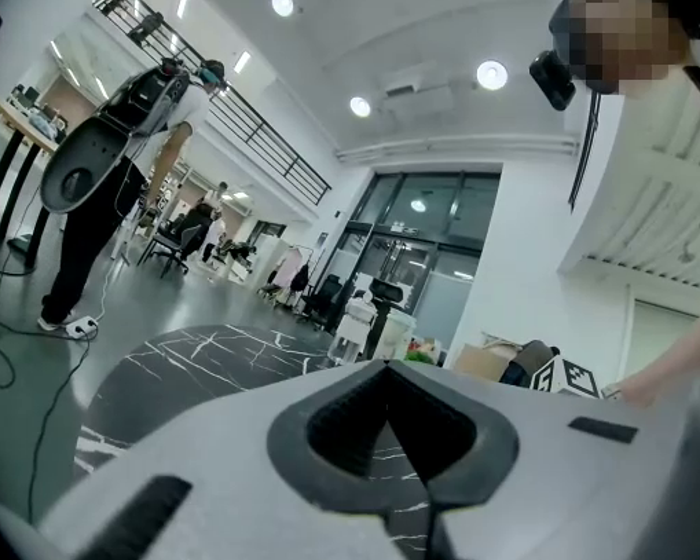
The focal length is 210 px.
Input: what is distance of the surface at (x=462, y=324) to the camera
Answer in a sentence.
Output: Relative to the camera, the surface at (x=462, y=324) sits at a depth of 276.6 cm.
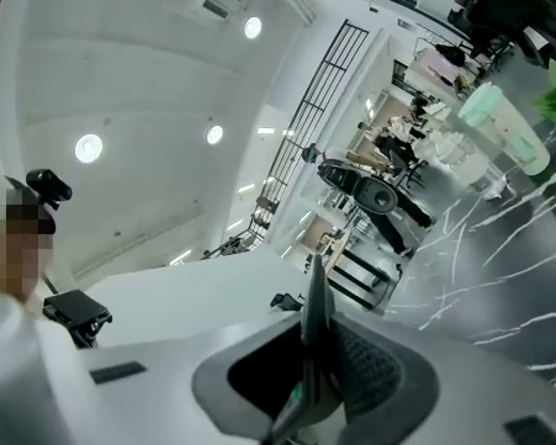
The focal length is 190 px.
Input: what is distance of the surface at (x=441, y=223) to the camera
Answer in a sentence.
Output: Relative to the camera, the surface at (x=441, y=223) sits at a depth of 42.6 cm.
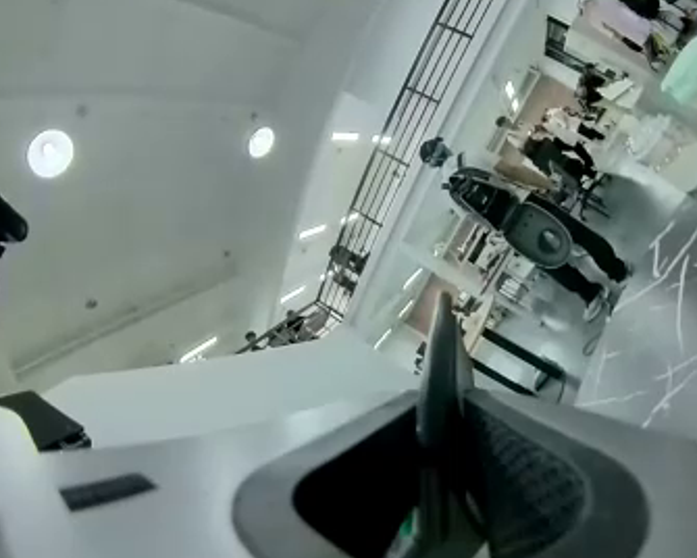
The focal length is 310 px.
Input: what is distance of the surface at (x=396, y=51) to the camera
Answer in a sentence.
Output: Relative to the camera, the surface at (x=396, y=51) sits at a depth of 442.1 cm.
